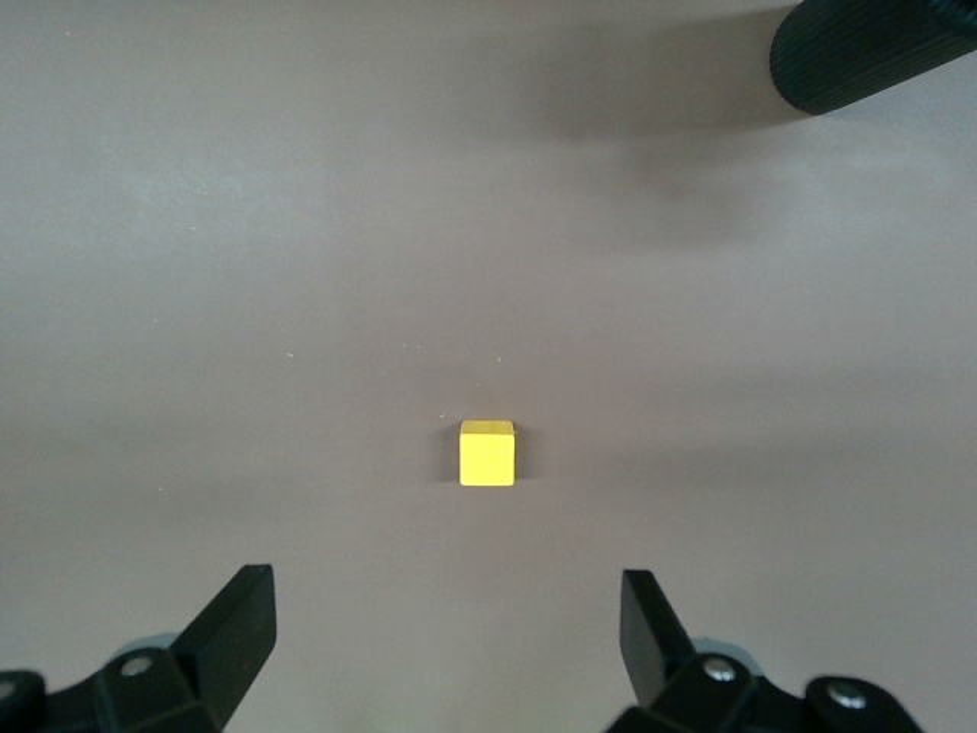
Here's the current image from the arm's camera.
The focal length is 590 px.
[request] Teleop check — nudging the hand 0.2m forward, would it still be short of the small bright yellow cube?
1. Yes 2. No
[reply] 1
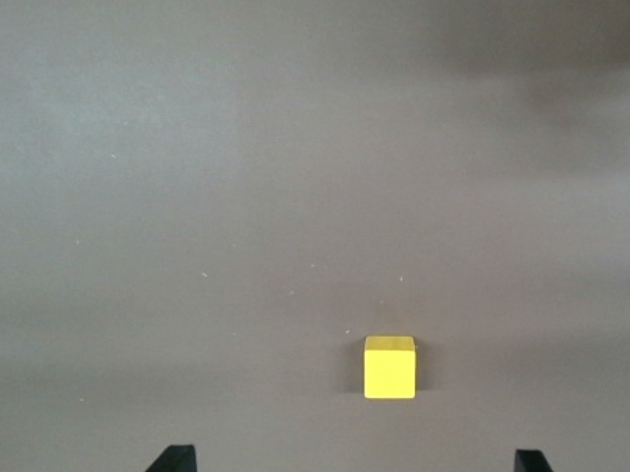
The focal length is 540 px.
[request] Teleop check — nudging the hand 0.57m forward, would it still be short of the small bright yellow cube?
1. No 2. Yes
[reply] 1
